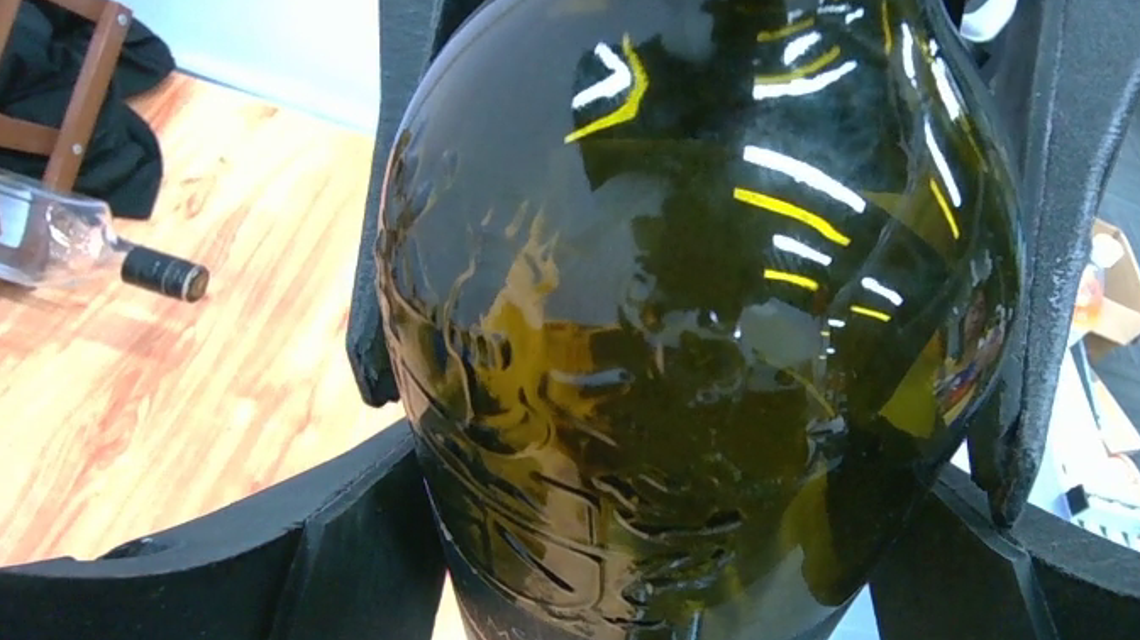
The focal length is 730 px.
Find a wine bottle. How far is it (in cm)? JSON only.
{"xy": [697, 248], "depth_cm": 6.2}
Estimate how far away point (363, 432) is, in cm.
58.5
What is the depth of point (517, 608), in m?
0.09
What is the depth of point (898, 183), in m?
0.07
